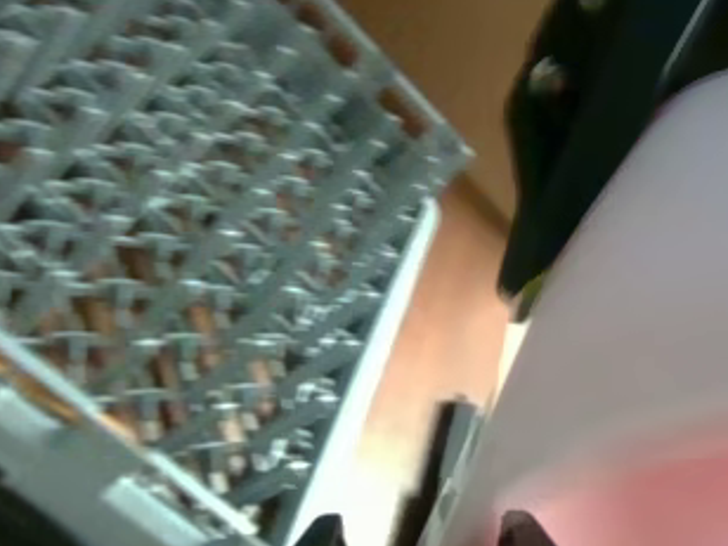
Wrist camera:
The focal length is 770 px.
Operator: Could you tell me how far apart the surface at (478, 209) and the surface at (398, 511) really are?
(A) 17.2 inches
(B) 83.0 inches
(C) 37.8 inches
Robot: (A) 17.2 inches
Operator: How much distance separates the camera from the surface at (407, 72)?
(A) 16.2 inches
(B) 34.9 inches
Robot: (B) 34.9 inches
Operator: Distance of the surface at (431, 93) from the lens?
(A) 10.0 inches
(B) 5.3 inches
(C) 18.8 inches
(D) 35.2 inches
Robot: (D) 35.2 inches
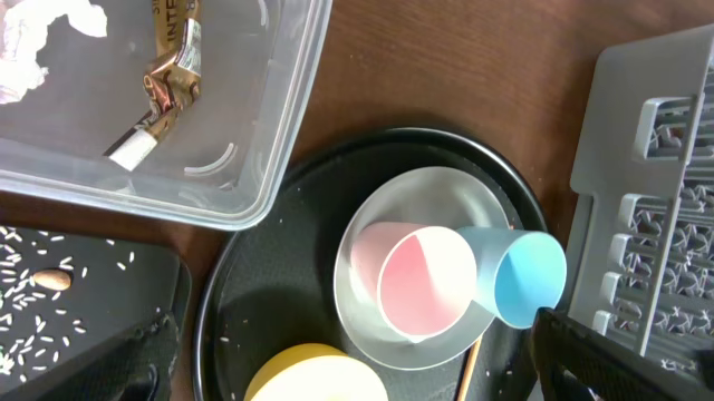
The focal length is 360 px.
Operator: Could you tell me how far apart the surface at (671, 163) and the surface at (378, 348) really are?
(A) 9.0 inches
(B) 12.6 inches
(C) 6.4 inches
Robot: (B) 12.6 inches
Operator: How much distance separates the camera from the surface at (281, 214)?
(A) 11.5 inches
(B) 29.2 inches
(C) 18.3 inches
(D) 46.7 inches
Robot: (A) 11.5 inches
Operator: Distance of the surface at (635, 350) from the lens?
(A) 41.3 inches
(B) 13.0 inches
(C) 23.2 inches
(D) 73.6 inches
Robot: (B) 13.0 inches
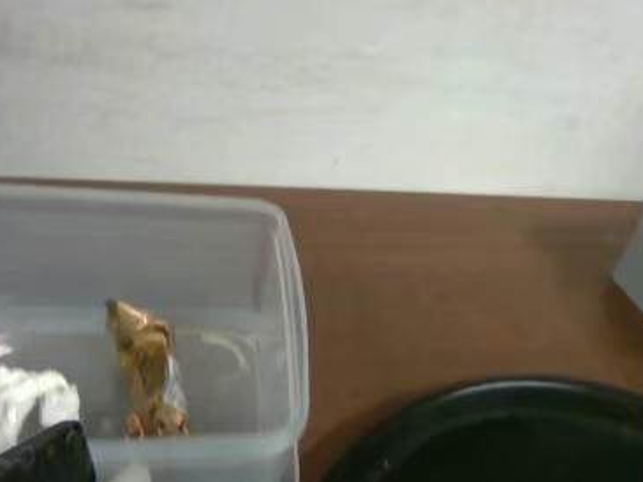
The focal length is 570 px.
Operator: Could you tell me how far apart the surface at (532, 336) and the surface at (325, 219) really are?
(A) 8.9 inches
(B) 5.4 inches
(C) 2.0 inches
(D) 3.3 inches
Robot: (A) 8.9 inches
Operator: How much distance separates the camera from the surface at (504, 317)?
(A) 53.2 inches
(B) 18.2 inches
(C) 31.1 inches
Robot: (B) 18.2 inches
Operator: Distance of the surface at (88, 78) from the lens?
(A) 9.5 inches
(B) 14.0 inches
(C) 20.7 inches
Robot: (C) 20.7 inches
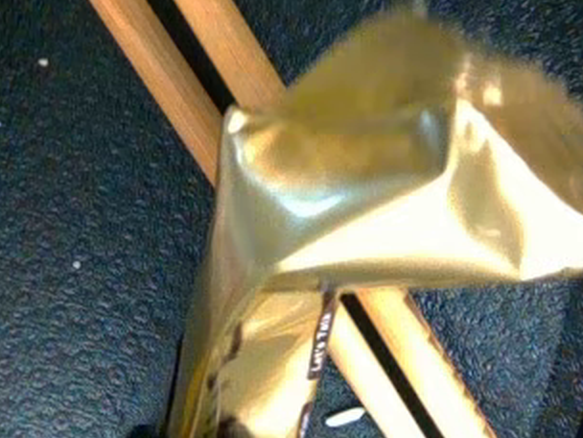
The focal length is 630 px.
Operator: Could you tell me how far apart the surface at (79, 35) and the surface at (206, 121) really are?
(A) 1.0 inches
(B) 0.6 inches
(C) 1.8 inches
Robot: (A) 1.0 inches
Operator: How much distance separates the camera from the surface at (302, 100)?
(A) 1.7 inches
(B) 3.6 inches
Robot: (B) 3.6 inches
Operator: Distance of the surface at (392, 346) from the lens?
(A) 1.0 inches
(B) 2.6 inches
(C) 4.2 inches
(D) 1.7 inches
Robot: (C) 4.2 inches
